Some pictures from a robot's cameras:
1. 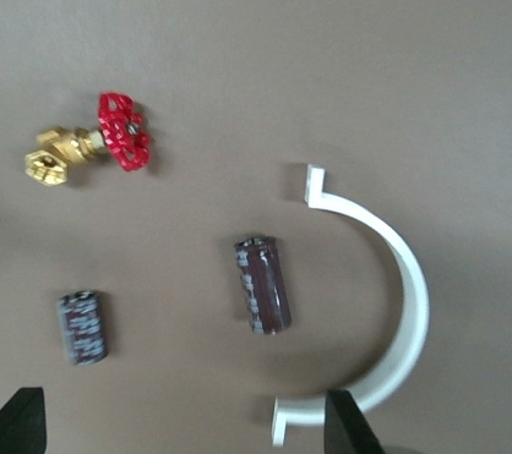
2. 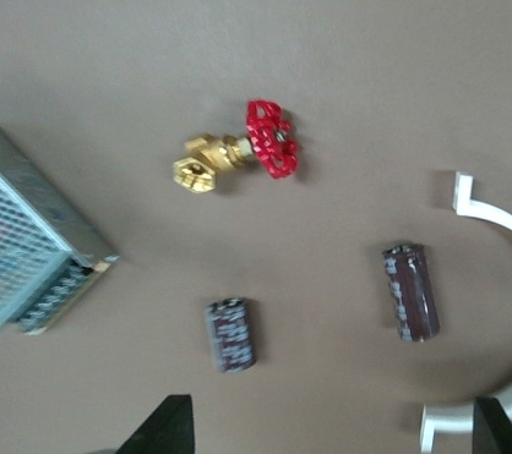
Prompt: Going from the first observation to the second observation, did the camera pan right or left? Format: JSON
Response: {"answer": "left"}

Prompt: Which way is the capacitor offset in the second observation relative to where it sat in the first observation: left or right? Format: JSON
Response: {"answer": "right"}

